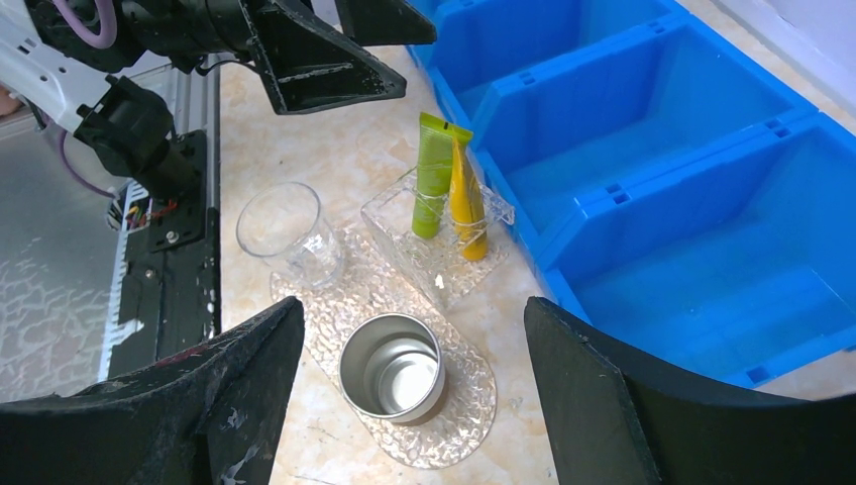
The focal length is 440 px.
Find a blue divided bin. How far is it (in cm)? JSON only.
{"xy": [703, 268], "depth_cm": 39.6}
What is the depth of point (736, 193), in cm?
36.9
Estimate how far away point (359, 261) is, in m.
0.471
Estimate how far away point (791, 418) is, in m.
0.045
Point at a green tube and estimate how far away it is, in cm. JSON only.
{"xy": [438, 131], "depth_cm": 34.8}
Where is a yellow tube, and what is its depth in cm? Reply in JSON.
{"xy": [464, 192], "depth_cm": 35.2}
